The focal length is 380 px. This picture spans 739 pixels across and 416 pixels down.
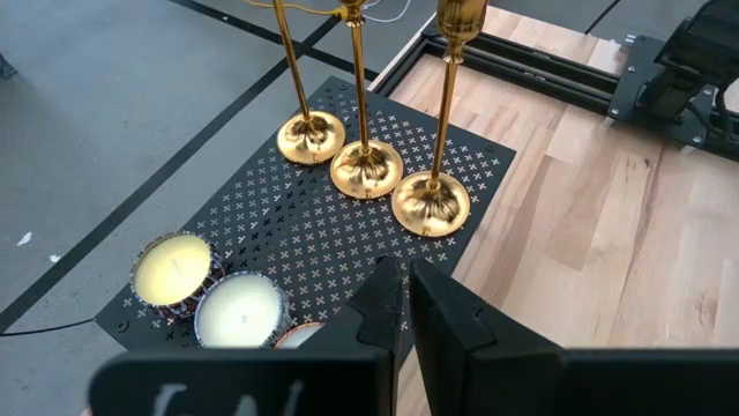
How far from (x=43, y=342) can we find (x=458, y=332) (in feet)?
5.413

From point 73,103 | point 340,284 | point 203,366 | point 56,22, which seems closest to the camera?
point 203,366

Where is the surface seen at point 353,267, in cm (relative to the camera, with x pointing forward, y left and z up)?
(30.1, 1.5, -4.5)

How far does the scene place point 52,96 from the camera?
1.833 m

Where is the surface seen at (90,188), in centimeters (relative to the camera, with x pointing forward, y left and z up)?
(154.0, 117.3, 9.4)

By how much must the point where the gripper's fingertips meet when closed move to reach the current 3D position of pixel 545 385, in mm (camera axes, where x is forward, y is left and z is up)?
(-71, -8, 1)

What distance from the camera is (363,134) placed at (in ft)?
1.016

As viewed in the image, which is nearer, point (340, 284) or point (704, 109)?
point (340, 284)

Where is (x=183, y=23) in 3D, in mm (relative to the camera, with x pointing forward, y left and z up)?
(2128, 1089, 1079)

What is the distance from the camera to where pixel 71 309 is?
1.276m

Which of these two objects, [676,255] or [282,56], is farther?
[282,56]

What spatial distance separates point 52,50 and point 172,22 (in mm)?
639

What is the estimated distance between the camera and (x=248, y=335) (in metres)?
0.241

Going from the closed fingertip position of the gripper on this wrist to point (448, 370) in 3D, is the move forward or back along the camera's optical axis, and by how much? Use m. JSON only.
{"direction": "back", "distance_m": 0.040}

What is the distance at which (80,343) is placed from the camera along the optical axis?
3.986ft

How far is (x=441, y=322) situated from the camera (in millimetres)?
72

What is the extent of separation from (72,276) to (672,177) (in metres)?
1.735

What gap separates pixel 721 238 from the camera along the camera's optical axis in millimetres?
455

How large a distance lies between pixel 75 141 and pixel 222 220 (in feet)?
6.049

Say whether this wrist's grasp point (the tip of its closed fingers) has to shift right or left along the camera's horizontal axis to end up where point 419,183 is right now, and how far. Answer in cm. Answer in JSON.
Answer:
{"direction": "right", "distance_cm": 3.1}

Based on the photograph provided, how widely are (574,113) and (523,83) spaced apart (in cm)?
9.2

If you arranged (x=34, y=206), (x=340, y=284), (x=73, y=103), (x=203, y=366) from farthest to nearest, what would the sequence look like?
(x=73, y=103)
(x=34, y=206)
(x=340, y=284)
(x=203, y=366)

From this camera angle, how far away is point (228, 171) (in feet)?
5.115

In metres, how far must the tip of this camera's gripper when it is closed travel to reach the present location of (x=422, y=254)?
0.199

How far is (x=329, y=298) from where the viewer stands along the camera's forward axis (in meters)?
0.289

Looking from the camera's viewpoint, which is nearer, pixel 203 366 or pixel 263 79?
pixel 203 366

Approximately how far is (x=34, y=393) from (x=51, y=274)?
408mm
